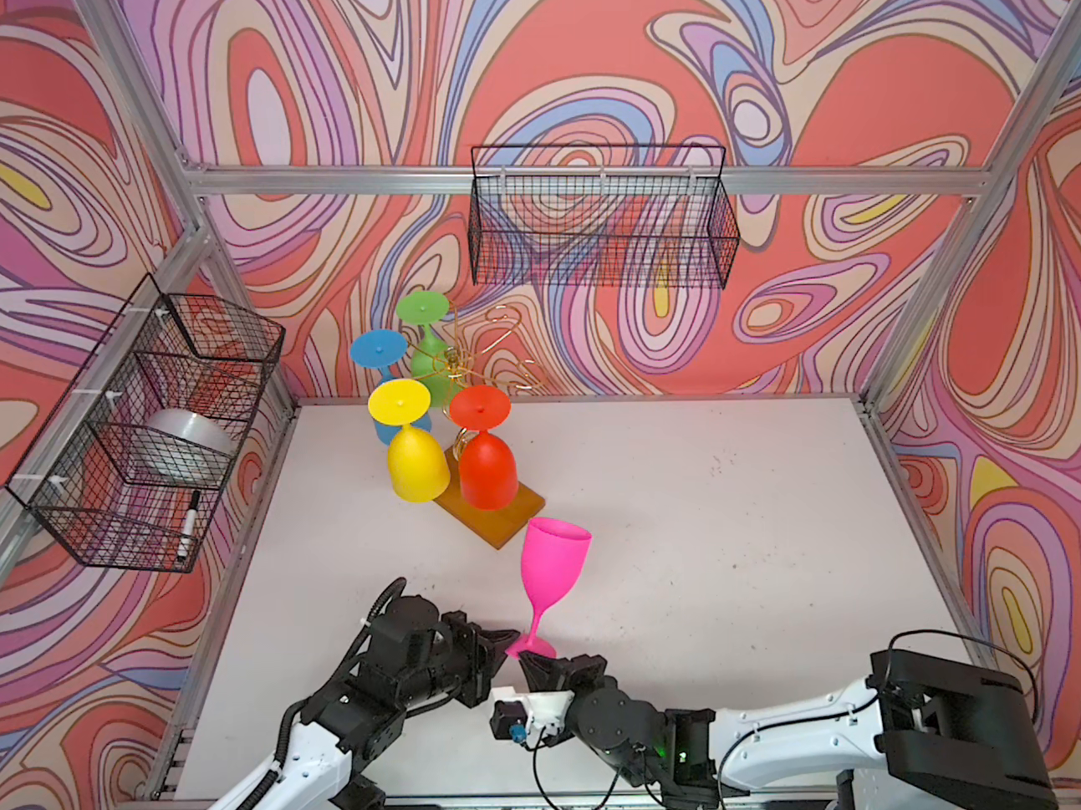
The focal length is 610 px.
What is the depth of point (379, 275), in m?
1.066
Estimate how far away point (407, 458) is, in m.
0.818
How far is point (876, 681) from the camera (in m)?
0.477
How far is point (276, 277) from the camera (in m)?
1.052
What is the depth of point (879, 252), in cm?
105.4
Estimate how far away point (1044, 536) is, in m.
0.830
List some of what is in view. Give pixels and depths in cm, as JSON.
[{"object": "red plastic wine glass", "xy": [487, 477], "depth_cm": 84.6}, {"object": "green plastic wine glass", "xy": [430, 363], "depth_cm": 83.8}, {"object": "yellow plastic wine glass", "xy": [419, 469], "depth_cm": 82.8}, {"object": "blue plastic wine glass", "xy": [380, 349], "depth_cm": 82.4}, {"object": "gold wire glass rack", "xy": [455, 368], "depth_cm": 83.8}, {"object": "wooden rack base board", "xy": [499, 527], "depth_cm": 102.7}]
